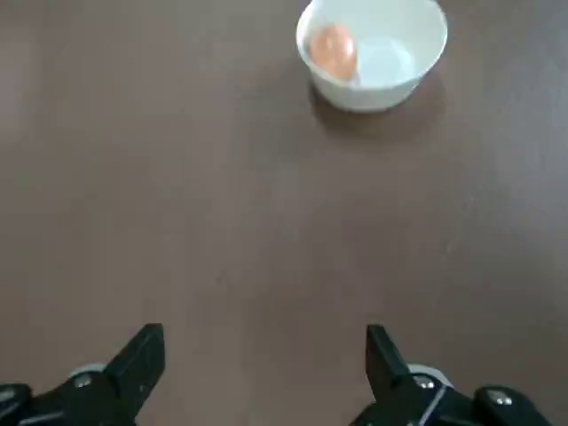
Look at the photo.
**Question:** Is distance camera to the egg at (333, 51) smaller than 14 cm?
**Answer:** No

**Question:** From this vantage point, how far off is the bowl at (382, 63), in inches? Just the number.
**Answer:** 12.8

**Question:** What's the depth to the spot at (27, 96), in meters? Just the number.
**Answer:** 0.356

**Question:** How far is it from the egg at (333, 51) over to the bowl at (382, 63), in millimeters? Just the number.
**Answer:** 57

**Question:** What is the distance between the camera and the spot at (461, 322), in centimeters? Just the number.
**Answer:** 24.5

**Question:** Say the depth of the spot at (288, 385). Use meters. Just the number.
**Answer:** 0.243

